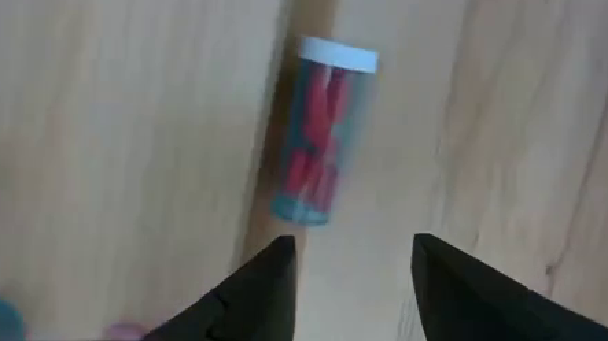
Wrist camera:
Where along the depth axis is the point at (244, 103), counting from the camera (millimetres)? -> 123
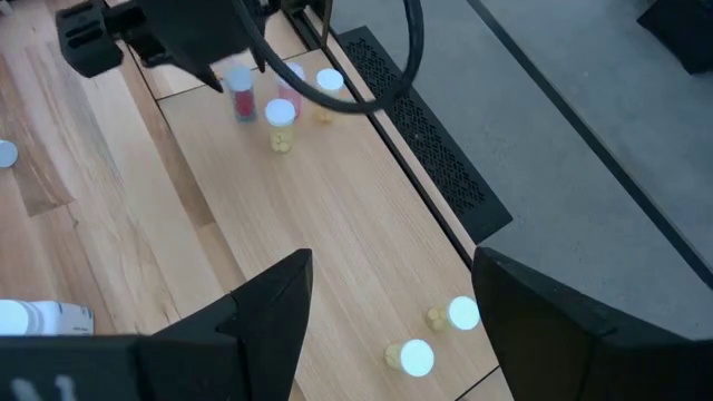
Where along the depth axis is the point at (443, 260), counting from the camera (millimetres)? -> 370
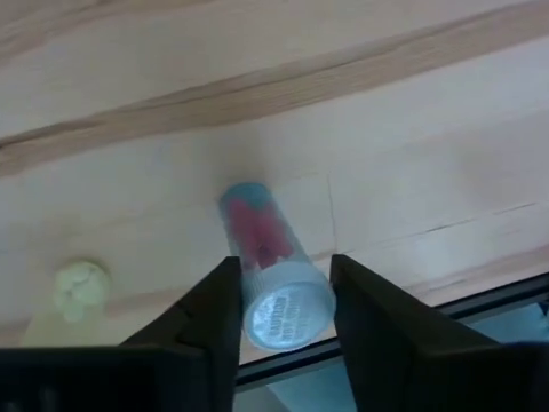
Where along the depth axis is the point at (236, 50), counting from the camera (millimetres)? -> 121
